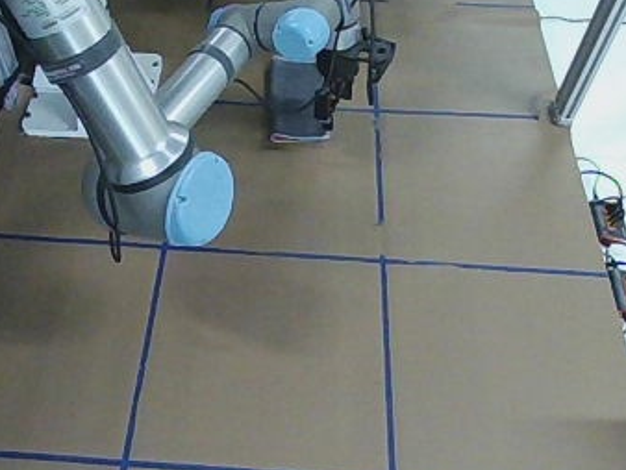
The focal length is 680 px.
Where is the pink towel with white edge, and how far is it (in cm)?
(295, 86), 150.0 cm
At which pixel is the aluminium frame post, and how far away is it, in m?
(615, 17), 1.214 m
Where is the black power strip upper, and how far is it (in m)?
(608, 213), 1.378 m
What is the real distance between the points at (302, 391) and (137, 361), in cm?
27.3
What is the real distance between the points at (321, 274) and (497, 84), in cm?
66.5
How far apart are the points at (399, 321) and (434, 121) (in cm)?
51.1
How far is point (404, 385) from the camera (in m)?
1.096
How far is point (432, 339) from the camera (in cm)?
114.6
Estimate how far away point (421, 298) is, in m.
1.194
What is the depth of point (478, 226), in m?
1.287
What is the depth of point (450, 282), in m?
1.214
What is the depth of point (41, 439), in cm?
104.5
